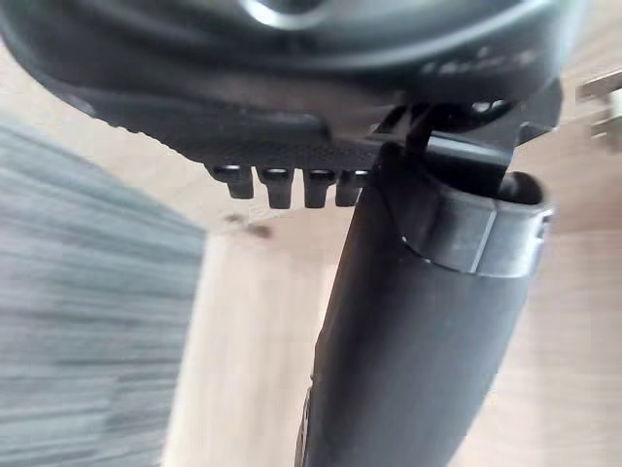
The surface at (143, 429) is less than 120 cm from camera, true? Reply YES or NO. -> YES
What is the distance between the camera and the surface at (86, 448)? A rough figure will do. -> Approx. 50 cm
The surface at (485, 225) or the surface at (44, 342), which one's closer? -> The surface at (485, 225)
